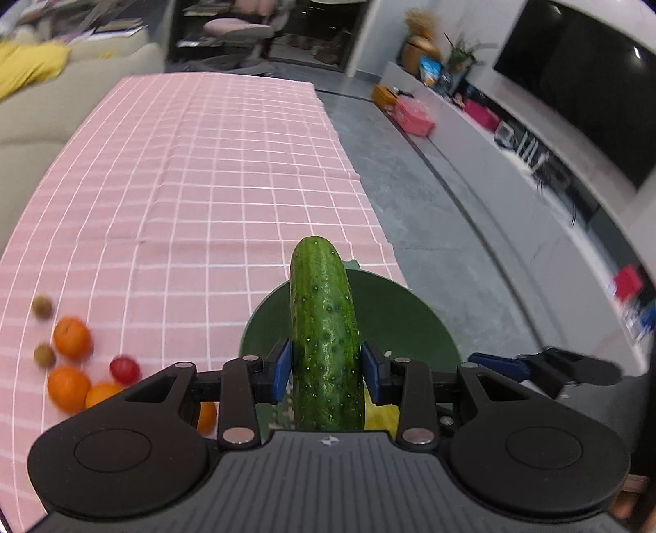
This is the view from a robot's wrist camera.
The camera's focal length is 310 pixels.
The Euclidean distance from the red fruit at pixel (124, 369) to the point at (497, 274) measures 1291 mm.
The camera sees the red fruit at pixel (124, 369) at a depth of 214 mm.
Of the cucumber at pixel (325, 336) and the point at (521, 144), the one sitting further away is the point at (521, 144).
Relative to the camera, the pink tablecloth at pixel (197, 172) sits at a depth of 424 mm.
